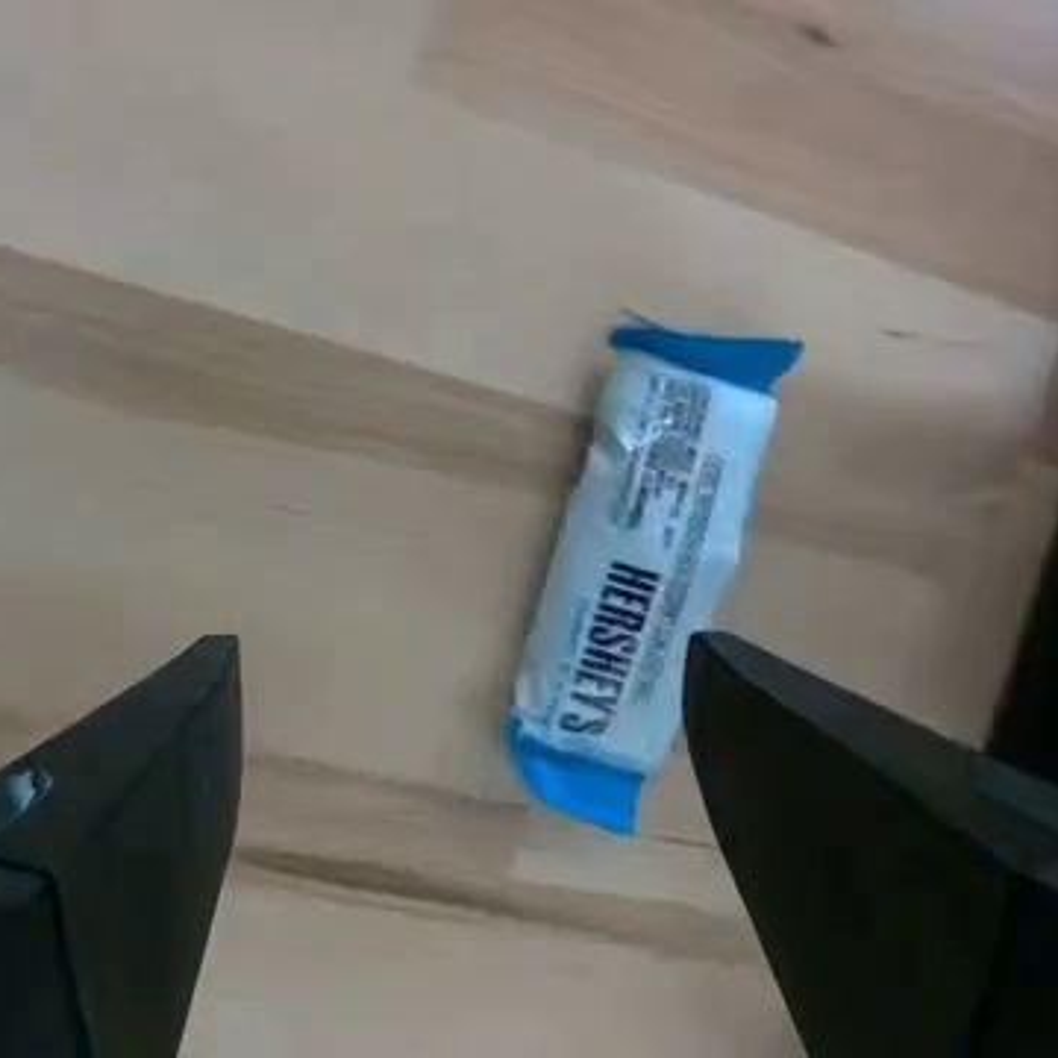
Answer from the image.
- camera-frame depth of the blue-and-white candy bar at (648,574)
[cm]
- About 16.5 centimetres
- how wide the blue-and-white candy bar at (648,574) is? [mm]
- About 30 millimetres
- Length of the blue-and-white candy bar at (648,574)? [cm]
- About 8.8 centimetres
